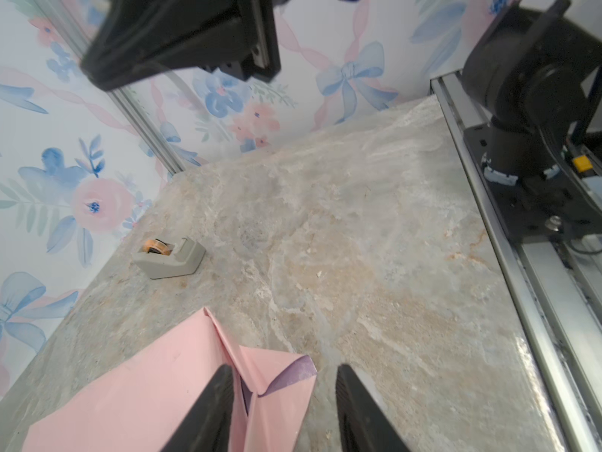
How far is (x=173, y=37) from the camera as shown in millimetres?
124

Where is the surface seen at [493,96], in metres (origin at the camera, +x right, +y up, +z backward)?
(0.167, 0.105, -0.234)

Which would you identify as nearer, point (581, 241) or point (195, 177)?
point (581, 241)

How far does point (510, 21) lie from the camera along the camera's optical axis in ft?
0.756

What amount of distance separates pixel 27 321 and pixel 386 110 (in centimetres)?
80.7

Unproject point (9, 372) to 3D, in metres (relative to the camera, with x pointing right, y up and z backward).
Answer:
(-0.527, -0.247, -0.420)

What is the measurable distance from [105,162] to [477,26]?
852mm

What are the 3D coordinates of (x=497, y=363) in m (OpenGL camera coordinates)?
(0.156, -0.102, -0.208)

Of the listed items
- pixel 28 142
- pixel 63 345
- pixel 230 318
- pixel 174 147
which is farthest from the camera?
pixel 174 147

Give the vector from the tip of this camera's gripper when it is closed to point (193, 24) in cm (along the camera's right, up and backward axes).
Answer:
(-4.8, 14.7, -3.3)

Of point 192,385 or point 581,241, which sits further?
point 581,241

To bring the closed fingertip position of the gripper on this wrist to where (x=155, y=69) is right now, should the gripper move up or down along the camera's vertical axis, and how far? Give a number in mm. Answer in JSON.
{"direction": "up", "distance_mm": 128}

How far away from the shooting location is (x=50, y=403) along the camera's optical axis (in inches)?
13.54

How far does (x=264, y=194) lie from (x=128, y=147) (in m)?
0.479

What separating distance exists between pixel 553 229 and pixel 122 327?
1.868 feet

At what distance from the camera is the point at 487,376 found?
0.672ft

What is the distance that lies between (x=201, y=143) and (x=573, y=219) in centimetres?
77.6

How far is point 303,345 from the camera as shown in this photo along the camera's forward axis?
27.1 cm

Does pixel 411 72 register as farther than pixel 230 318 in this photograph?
Yes

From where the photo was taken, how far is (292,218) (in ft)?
1.372

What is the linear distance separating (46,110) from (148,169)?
0.804 ft

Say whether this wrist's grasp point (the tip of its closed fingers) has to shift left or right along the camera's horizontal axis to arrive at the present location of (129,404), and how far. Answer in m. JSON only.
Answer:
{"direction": "left", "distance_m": 0.138}

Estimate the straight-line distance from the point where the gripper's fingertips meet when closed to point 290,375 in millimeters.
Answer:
184

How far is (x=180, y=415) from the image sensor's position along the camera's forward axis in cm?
17.9

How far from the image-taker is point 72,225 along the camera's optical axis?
54.3cm

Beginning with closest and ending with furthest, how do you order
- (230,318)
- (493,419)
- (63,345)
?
(493,419)
(230,318)
(63,345)

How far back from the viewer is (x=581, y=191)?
26.7 centimetres
